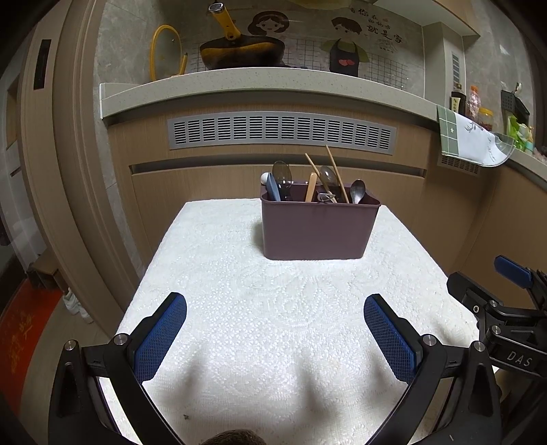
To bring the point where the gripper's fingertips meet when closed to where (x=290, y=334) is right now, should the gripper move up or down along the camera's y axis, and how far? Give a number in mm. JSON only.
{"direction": "down", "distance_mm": 88}

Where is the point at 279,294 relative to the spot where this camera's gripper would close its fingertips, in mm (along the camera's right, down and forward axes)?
(8, 53, 152)

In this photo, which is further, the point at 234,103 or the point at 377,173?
the point at 377,173

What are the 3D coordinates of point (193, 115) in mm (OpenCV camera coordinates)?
(-192, -276, 421)

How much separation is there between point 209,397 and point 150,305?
15.7 centimetres

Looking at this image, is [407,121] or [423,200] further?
[423,200]

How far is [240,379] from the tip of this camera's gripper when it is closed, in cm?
13.3

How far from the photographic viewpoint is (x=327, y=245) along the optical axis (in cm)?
33.0

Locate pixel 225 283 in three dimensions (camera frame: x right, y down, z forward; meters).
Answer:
(-0.072, 0.077, 0.297)

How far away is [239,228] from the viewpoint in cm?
42.2

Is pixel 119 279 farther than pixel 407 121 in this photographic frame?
Yes

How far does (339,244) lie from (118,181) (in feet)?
2.009

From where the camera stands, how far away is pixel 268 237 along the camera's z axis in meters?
0.323

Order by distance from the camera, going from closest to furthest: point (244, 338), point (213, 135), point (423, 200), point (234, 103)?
point (244, 338), point (234, 103), point (213, 135), point (423, 200)

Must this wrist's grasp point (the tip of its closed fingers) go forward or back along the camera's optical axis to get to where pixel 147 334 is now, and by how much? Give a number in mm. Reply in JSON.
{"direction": "back", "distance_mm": 62}

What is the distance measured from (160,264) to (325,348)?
0.943ft

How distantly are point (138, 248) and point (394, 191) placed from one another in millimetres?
848

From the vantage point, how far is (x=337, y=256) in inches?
13.60

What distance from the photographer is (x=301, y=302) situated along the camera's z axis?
0.895 feet

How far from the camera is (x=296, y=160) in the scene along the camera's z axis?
50.8 centimetres

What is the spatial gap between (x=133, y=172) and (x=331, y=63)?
995 mm

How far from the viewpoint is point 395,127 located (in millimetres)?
448

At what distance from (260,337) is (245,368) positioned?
4.4 cm

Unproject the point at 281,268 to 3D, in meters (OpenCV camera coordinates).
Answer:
(0.012, 0.058, 0.329)

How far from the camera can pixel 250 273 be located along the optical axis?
318 millimetres

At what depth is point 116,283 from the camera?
523 mm

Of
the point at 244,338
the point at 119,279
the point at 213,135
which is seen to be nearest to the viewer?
the point at 244,338
